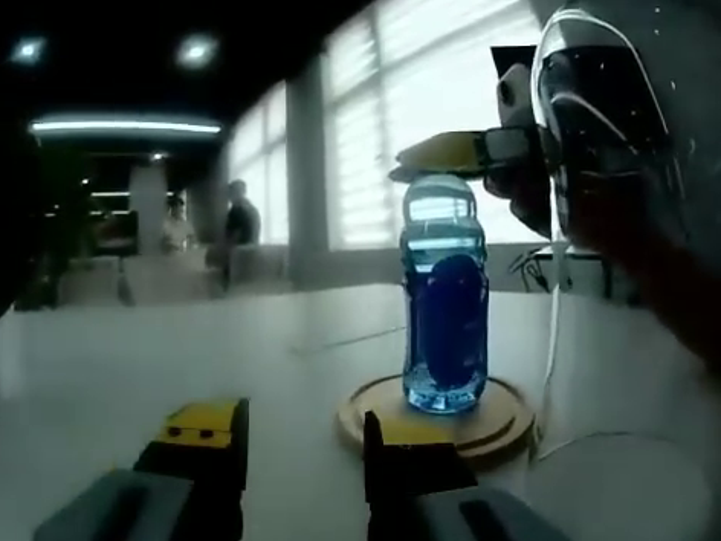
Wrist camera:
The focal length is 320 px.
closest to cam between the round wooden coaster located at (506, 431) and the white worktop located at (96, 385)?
the round wooden coaster

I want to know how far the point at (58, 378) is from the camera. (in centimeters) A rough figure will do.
It's about 26 centimeters away.

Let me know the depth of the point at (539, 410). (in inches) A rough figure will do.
The camera is 10 inches from the point at (539, 410).

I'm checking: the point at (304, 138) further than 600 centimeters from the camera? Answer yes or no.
no

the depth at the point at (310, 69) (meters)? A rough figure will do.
2.55 meters, roughly.

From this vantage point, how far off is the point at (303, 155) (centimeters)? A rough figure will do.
Around 273 centimeters.

